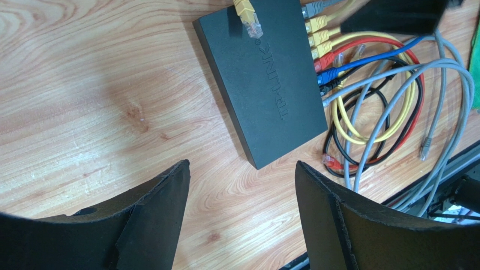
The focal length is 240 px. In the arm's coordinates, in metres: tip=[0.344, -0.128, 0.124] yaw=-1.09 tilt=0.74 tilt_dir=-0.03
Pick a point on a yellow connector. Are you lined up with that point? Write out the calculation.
Yellow connector: pixel (315, 23)
Going straight down, the gripper lands at: (197, 130)
Offset right in the image ≈ 0.123 m
Offset up in the image ≈ 0.108 m
Image right, in the arm's axes = (cos(yaw), sin(yaw)) = (cos(-1.09), sin(-1.09)) = (0.462, -0.887)
Image up, in the arm's axes = (-sin(yaw), cos(yaw)) = (0.887, 0.462)
Move = offset right × image right + offset up × image up = 0.123 × (0.462, -0.887) + 0.108 × (0.887, 0.462) = (0.153, -0.059) m
Goal = tip + move = (0.344, -0.128) + (0.153, -0.059) = (0.497, -0.187) m
Length of the move = √(0.153² + (-0.059)²) = 0.164 m
Lined up (within 0.02 m)? 0.164 ≥ 0.02, so no
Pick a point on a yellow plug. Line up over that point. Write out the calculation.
Yellow plug: pixel (322, 49)
Going straight down, the gripper lands at: (197, 130)
Offset right in the image ≈ 0.135 m
Offset up in the image ≈ 0.083 m
Image right, in the arm's axes = (cos(yaw), sin(yaw)) = (cos(-1.09), sin(-1.09)) = (0.462, -0.887)
Image up, in the arm's axes = (-sin(yaw), cos(yaw)) = (0.887, 0.462)
Move = offset right × image right + offset up × image up = 0.135 × (0.462, -0.887) + 0.083 × (0.887, 0.462) = (0.136, -0.081) m
Goal = tip + move = (0.344, -0.128) + (0.136, -0.081) = (0.480, -0.209) m
Length of the move = √(0.136² + (-0.081)²) = 0.158 m
Lined up already (within 0.02 m)? 0.158 ≥ 0.02, so no
